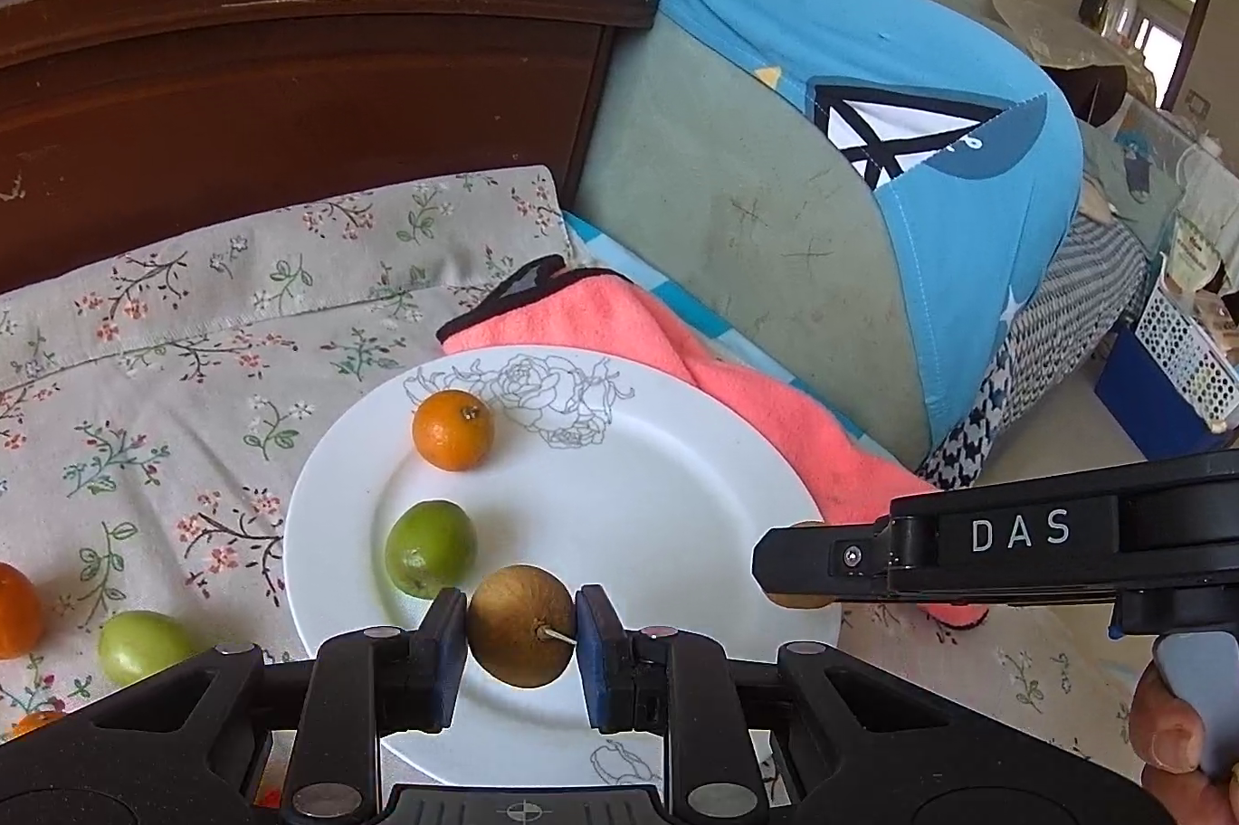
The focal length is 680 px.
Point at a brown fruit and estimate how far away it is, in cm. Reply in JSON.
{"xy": [518, 622], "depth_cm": 13.6}
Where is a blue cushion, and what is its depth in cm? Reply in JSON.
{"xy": [889, 87], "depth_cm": 28.3}
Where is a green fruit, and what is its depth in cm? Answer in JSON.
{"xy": [428, 547], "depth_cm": 20.7}
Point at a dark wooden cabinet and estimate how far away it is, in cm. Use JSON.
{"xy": [237, 113], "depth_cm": 29.6}
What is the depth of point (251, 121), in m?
0.304
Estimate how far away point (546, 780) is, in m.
0.175
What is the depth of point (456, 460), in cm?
25.1
